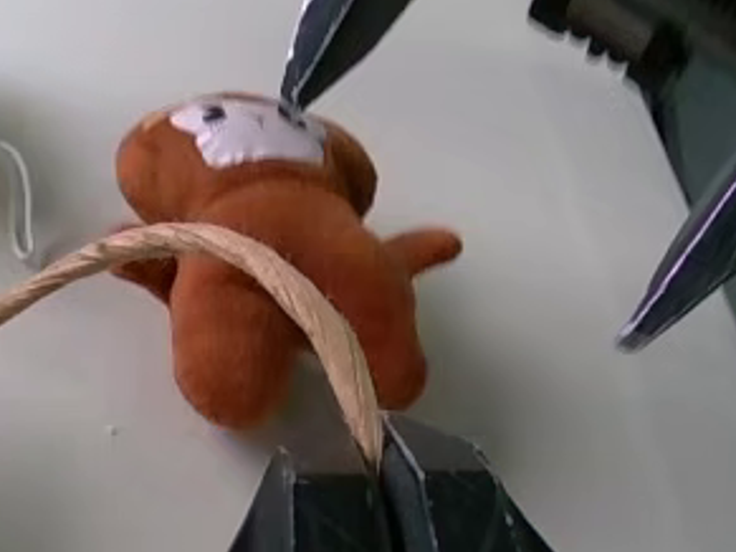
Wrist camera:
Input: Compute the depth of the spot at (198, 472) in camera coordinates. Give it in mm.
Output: 226 millimetres
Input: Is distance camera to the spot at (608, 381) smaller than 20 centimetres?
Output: no
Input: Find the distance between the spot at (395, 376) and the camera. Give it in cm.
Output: 22.6 centimetres
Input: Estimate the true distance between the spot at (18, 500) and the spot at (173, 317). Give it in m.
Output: 0.054 metres
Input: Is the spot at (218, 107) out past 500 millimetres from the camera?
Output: no
